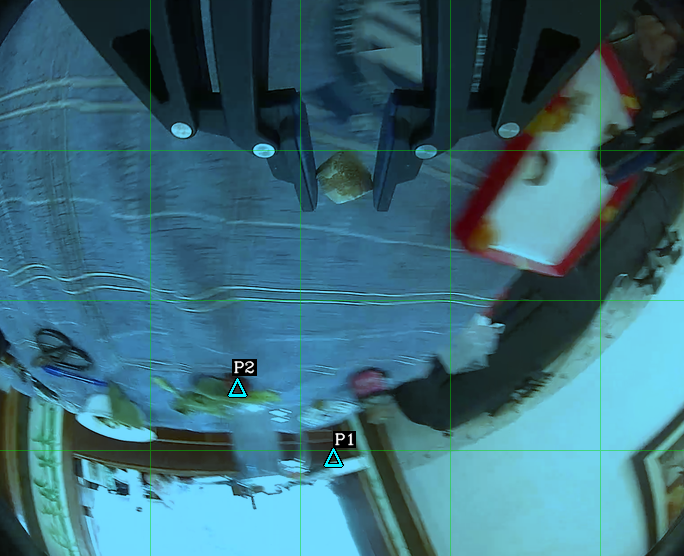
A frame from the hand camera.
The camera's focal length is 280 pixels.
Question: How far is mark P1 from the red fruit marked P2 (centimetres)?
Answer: Just about 92.6 cm.

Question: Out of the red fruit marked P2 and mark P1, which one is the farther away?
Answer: Farther: mark P1

